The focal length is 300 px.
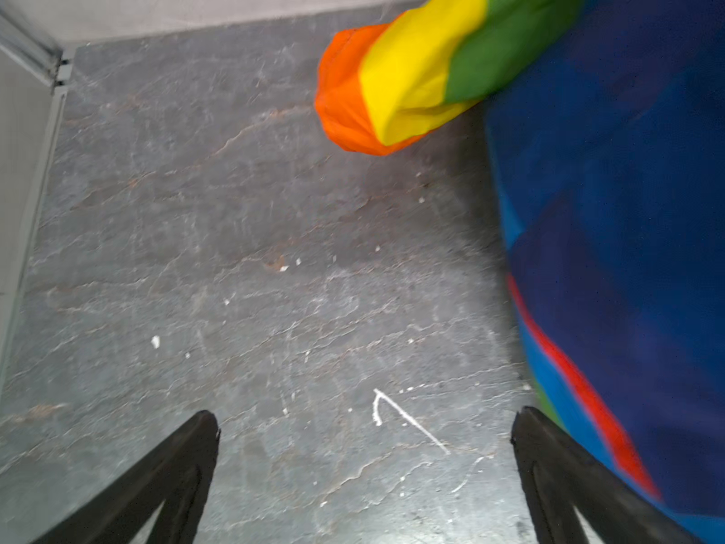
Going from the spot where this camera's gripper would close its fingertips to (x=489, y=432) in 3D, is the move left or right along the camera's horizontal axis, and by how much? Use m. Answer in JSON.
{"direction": "right", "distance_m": 0.096}

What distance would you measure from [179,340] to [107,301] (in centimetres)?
8.4

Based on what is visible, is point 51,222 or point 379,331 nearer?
point 379,331

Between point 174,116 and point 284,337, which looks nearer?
point 284,337

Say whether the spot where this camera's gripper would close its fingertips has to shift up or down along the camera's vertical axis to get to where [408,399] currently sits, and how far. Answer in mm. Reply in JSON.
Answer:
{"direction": "down", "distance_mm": 46}

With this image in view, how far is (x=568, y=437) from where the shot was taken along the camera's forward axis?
76 millimetres

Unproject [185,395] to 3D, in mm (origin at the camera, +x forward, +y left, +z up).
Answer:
(265, 151, -97)

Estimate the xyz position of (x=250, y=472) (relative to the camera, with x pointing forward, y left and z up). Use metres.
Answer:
(0.247, 0.088, -0.148)

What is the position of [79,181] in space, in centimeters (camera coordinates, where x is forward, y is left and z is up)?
(31.9, 29.7, 8.9)

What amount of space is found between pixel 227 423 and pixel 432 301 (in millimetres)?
194

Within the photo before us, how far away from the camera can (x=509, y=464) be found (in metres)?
0.227

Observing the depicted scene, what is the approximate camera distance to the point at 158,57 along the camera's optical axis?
1.114ft

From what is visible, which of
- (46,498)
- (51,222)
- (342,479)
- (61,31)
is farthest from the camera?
(61,31)

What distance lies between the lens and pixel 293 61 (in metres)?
0.317

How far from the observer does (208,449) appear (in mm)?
94

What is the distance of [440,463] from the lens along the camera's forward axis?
23.3 centimetres

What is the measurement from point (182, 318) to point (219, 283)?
4.3cm

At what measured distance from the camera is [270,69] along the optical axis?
1.044 feet

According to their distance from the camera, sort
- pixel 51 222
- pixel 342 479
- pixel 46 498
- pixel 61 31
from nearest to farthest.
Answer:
pixel 342 479, pixel 46 498, pixel 51 222, pixel 61 31

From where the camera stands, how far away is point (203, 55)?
33.2 centimetres

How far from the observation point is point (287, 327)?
0.265m

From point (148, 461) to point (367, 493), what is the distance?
0.667 feet

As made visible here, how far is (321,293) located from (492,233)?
6.12 inches

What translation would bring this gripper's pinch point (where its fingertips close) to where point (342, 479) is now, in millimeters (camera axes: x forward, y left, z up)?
(143, 15, -100)

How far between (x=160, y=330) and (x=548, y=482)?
304 millimetres

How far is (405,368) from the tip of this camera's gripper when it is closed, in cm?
15.8

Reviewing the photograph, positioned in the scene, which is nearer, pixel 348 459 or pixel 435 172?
pixel 348 459
